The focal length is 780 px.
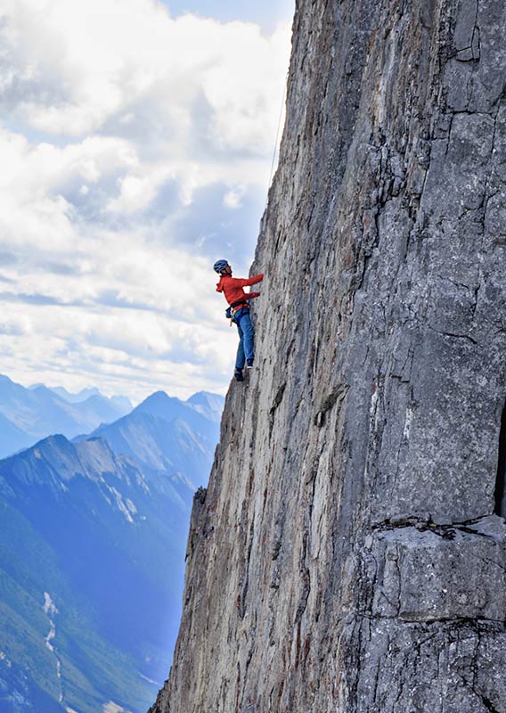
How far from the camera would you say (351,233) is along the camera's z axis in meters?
13.4

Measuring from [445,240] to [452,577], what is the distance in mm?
5101

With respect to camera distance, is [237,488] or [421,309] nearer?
[421,309]

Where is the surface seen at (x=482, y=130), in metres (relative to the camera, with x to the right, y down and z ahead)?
(3.62, -3.57, 12.38)

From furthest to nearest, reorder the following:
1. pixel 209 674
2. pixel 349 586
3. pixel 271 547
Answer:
pixel 209 674 > pixel 271 547 > pixel 349 586

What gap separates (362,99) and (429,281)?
4.72 meters

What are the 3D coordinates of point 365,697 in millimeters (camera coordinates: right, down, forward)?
(1568, 4741, 10898)

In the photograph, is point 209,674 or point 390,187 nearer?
point 390,187

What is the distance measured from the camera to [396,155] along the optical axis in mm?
13109

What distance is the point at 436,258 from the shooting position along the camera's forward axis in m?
12.3

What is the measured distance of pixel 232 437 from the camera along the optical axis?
25797 mm

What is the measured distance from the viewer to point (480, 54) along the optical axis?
12477mm

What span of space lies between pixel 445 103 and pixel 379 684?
885 centimetres

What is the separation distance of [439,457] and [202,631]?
647 inches

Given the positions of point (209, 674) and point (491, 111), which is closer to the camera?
point (491, 111)

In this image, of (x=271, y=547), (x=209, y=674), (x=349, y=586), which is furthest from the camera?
(x=209, y=674)

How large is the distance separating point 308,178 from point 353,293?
5796 mm

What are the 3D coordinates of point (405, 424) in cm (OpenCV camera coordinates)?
(234, 104, 1198)

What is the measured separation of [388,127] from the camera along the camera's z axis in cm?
1341

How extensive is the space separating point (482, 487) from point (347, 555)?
2.27 meters

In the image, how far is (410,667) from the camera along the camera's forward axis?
1084 cm

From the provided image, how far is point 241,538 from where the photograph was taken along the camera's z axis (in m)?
21.1

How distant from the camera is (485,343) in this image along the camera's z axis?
12.0m
